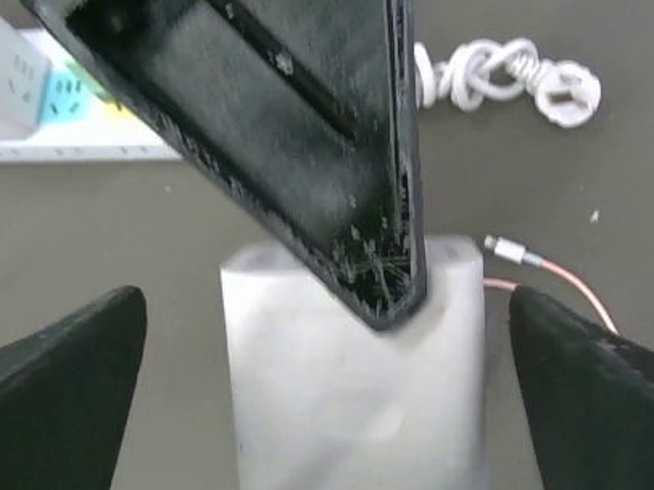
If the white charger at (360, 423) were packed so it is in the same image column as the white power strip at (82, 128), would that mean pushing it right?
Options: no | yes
no
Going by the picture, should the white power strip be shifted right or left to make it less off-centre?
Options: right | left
right
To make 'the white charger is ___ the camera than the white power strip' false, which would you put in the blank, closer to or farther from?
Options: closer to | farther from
farther from
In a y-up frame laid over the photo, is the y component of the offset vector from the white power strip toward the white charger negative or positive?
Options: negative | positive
negative
